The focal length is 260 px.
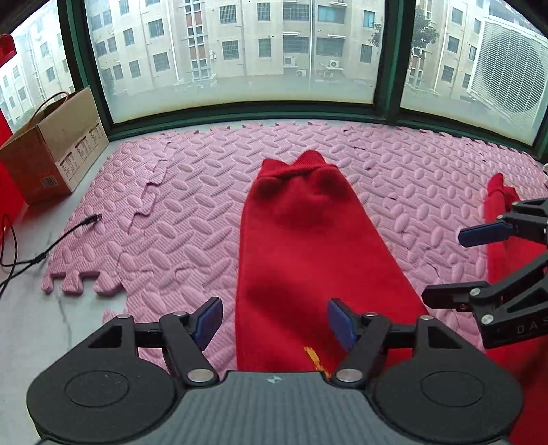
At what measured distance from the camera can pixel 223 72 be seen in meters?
0.394

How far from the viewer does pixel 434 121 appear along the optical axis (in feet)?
1.422

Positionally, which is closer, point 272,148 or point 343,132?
point 272,148

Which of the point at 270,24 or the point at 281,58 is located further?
the point at 281,58

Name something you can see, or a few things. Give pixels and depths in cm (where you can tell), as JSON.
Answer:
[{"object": "sweater", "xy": [308, 240], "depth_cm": 22.1}, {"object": "box", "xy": [51, 154]}]

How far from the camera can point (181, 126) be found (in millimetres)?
425

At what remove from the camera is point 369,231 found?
220 millimetres

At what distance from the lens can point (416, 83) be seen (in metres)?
0.392

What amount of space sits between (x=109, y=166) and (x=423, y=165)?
19.41 inches

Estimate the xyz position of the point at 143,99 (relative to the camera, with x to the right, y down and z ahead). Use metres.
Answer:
(-0.270, -0.291, 0.411)

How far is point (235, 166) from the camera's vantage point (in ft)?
1.012

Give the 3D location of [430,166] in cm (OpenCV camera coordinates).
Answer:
(23.2, -11.2, 31.9)

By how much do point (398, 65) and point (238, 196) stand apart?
0.380m

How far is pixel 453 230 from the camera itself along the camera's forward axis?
0.239 meters

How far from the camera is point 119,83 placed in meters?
0.372

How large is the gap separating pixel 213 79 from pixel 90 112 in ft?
0.820

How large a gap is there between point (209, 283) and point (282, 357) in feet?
0.292

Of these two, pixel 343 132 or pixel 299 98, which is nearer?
pixel 343 132
